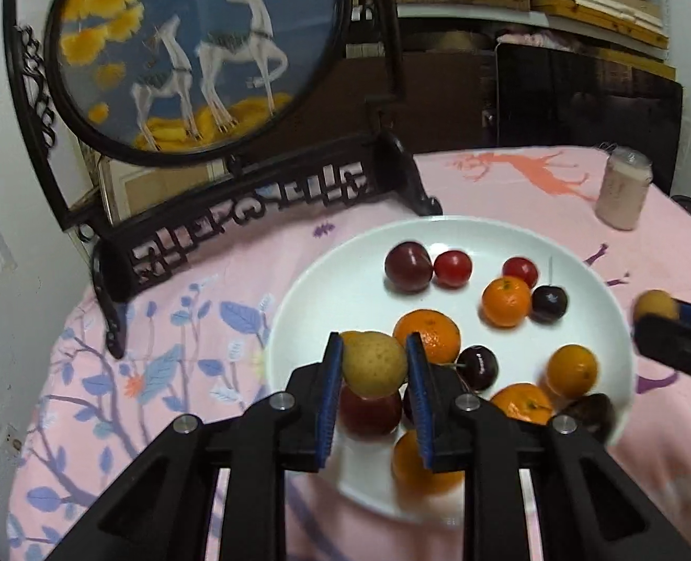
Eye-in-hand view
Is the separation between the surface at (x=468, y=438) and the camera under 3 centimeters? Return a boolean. False
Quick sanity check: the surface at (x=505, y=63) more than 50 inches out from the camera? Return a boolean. False
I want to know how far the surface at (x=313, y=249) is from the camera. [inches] Approximately 13.2 inches.
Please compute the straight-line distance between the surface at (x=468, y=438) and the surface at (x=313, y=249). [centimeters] roughly 28.3 centimeters
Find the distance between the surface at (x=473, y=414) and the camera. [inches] 2.8 inches or so.
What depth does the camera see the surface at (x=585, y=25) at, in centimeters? Estimated at 63.6 centimeters.
